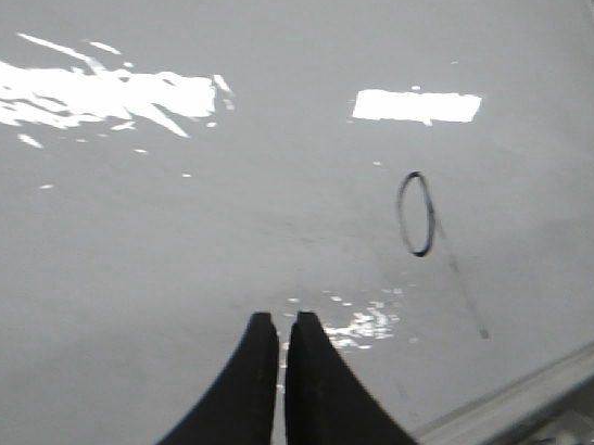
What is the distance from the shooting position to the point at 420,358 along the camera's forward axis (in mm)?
266

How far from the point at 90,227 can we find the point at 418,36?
0.850 feet

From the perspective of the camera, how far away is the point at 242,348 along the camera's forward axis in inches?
3.74

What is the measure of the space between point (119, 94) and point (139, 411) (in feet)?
0.374

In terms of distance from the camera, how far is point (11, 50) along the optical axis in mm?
180

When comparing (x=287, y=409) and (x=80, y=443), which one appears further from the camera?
(x=80, y=443)

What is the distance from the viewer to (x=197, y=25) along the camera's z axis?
23.4 cm

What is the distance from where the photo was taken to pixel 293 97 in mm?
262

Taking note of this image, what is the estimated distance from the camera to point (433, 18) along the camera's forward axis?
1.218 ft

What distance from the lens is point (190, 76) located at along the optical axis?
22.5 cm

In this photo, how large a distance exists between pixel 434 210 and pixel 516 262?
3.11 inches

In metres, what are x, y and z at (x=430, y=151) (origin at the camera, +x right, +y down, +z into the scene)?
(0.081, -0.043, 0.325)

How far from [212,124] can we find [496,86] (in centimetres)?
26.5

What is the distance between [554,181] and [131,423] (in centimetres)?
36.2

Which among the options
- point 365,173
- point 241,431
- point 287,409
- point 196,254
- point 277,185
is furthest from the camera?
point 365,173

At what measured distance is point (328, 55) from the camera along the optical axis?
28.7 cm

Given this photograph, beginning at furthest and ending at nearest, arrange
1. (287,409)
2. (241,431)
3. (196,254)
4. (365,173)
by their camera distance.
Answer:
(365,173), (196,254), (287,409), (241,431)

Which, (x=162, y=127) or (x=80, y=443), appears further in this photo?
(x=162, y=127)

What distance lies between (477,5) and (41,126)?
1.180 ft

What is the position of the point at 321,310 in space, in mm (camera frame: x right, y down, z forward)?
(11, 39, 237)

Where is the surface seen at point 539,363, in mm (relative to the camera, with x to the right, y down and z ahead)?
(144, 84, 330)

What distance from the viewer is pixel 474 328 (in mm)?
300

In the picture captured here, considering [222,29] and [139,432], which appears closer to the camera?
[139,432]
